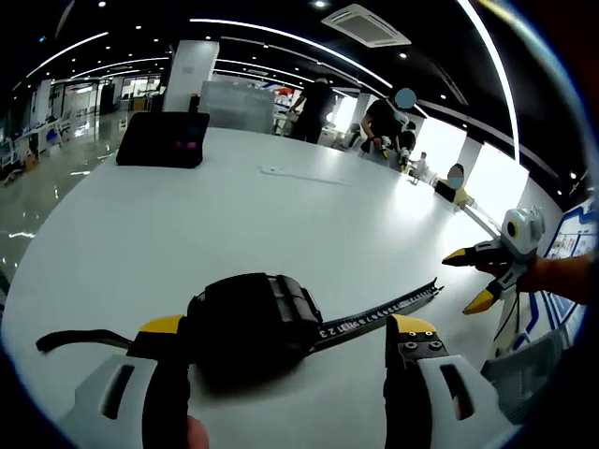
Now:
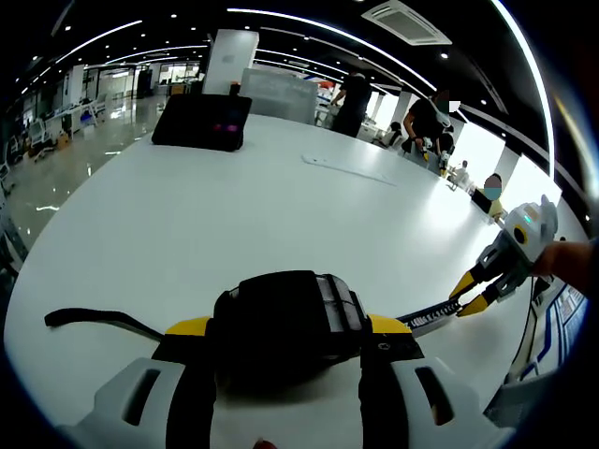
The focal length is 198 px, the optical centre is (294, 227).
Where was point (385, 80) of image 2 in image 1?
[343, 83]
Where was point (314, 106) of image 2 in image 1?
[272, 114]
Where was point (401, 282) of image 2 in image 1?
[366, 279]
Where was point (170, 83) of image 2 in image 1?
[132, 98]
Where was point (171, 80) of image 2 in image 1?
[133, 95]
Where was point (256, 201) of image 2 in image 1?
[219, 216]
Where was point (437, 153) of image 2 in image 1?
[397, 150]
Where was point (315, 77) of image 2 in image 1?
[274, 84]
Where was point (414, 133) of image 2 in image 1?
[372, 133]
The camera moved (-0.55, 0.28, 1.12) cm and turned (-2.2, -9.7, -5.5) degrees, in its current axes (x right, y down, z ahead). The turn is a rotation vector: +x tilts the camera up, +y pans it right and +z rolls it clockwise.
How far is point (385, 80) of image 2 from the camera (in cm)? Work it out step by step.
In image 1: (343, 83)
Lens distortion: too large to triangulate
Depth by eye ≈ 463.4 cm
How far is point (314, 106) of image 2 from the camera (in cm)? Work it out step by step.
In image 1: (272, 114)
Lens distortion: too large to triangulate
Depth by eye ≈ 107.4 cm
